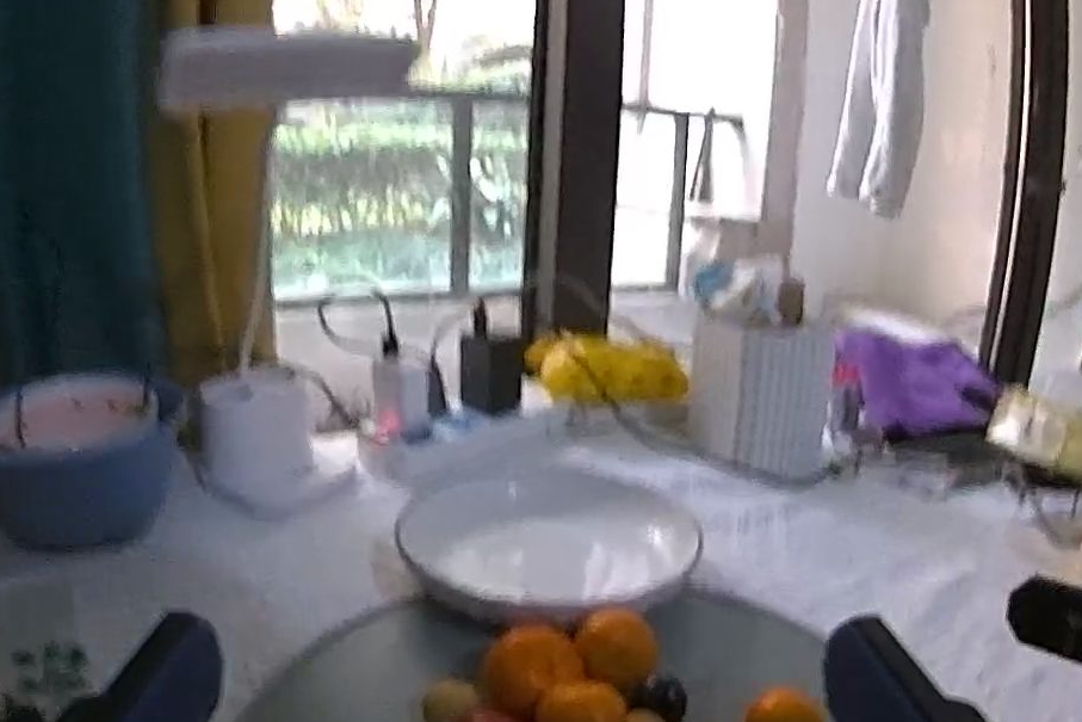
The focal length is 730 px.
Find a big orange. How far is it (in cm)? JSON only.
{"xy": [525, 661], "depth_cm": 29.9}
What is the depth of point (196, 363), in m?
0.535
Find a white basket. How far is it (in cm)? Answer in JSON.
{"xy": [758, 382], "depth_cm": 53.9}
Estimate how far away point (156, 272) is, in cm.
49.9
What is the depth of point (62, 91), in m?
0.424
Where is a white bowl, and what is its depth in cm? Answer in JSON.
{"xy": [552, 543], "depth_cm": 45.0}
